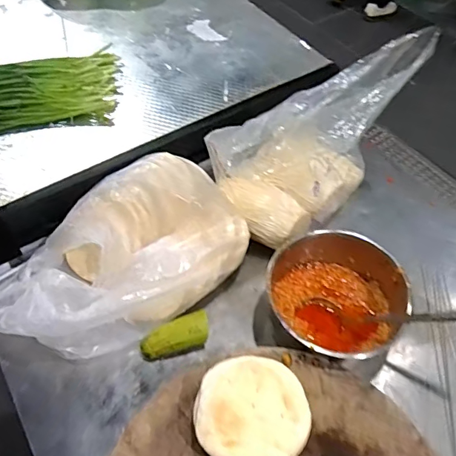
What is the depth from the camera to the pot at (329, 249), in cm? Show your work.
Opposite edges: (266, 268), (402, 327)
Actual size across the line of sight ≈ 22.0 cm
Size in the image = √((402 - 266)² + (327 - 268)²) = 148 px
Focal length ≈ 450 px
Depth = focal length × actual size / size in the image = 450 × 22.0 / 148 = 66.9 cm
